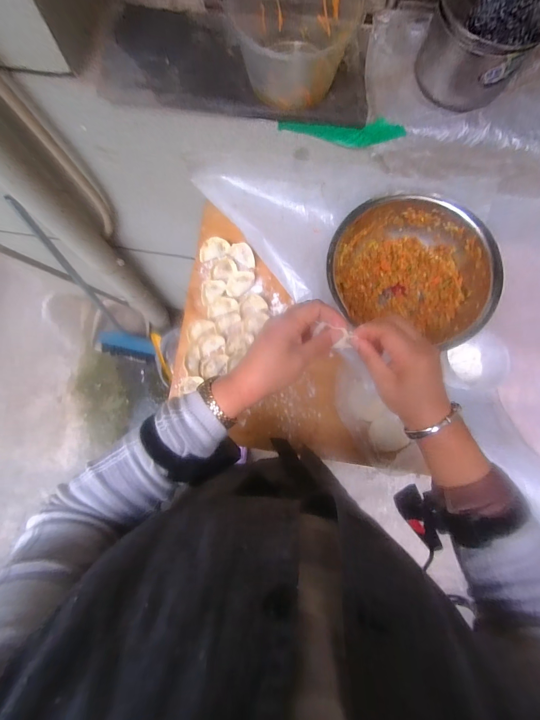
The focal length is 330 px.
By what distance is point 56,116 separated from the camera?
539 millimetres

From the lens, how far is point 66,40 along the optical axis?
1.443 feet

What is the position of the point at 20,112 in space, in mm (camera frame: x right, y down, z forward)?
(-393, -391, 513)

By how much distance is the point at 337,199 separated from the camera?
0.603 meters

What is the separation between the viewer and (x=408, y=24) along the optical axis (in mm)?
478

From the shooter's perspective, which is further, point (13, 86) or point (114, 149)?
point (114, 149)

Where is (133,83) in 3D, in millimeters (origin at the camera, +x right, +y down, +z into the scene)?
(-198, -403, 474)

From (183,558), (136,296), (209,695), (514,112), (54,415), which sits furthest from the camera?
(54,415)

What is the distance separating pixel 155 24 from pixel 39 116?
23.6 cm

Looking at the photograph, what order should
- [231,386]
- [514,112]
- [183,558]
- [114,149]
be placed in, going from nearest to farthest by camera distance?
1. [183,558]
2. [231,386]
3. [514,112]
4. [114,149]

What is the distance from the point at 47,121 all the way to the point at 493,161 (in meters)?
0.721

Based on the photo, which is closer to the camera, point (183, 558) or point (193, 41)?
point (183, 558)

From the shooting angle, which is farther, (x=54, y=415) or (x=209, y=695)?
(x=54, y=415)

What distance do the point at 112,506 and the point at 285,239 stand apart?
0.507m

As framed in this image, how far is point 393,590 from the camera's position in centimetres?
23.2

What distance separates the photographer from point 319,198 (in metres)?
0.608

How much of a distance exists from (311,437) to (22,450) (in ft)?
4.636

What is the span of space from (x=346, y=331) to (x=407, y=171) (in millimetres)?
365

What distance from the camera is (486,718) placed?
7.15 inches

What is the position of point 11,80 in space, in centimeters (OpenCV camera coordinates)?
(-38.2, -41.2, 48.0)

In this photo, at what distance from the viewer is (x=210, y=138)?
0.545 metres

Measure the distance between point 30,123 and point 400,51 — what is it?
59.0 centimetres

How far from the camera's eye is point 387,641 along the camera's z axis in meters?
0.202
